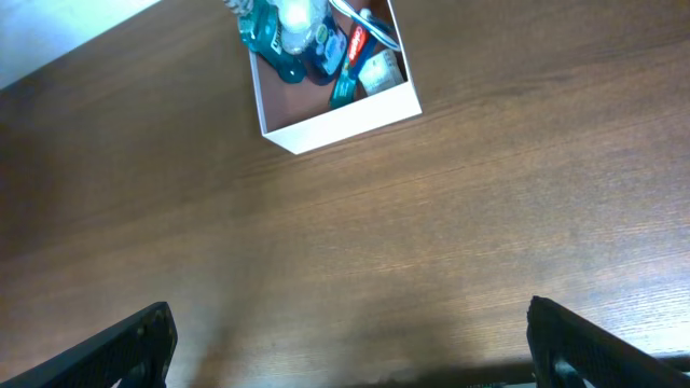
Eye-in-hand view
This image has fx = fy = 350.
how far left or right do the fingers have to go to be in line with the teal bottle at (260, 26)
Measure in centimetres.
Left 10.1 cm.

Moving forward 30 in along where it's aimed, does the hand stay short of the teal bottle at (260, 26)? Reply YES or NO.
NO.

